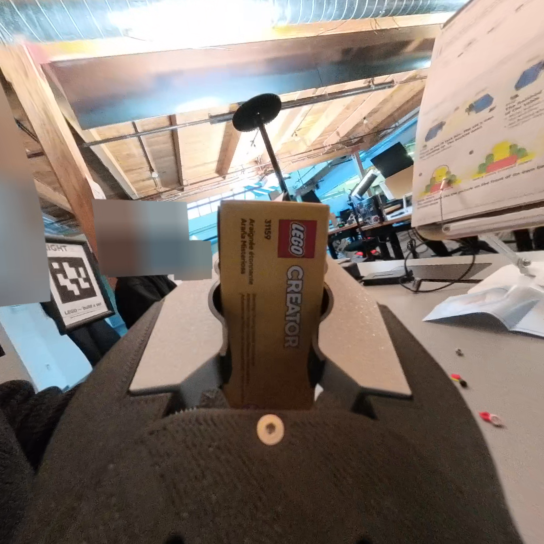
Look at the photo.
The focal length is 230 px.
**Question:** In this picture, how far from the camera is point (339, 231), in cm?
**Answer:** 275.0 cm

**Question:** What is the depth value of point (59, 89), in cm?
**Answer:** 201.2 cm

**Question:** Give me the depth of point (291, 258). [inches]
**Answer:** 3.5 in

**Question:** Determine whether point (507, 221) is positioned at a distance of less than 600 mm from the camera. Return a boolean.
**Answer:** true

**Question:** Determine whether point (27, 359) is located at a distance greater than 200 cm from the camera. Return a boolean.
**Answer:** true

